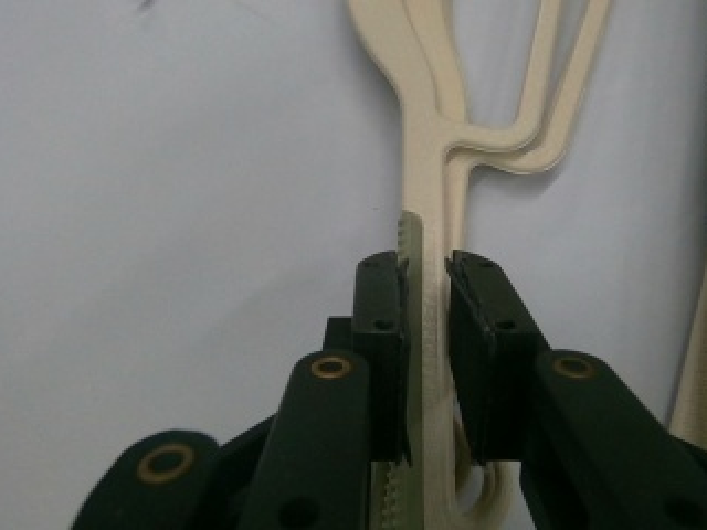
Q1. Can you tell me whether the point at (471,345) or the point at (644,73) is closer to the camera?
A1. The point at (471,345)

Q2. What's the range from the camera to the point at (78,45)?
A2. Around 0.165m

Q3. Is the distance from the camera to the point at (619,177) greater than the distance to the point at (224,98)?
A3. No

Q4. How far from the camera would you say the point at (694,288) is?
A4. Around 0.119m

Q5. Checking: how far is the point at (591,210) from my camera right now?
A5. Around 0.128m

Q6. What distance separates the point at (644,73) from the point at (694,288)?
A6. Around 0.069m

